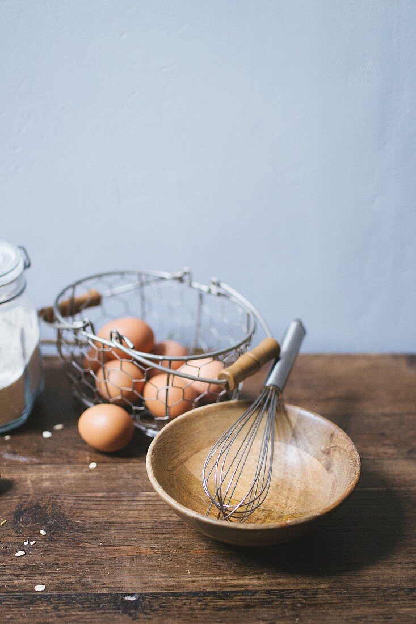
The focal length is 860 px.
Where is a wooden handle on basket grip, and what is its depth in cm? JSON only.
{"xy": [72, 305], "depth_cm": 93.7}
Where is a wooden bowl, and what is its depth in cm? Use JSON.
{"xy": [294, 473], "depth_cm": 79.8}
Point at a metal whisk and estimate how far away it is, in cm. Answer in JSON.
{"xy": [251, 443], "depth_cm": 81.7}
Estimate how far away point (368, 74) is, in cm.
94.7
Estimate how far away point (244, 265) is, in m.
1.044
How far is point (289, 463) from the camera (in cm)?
80.7
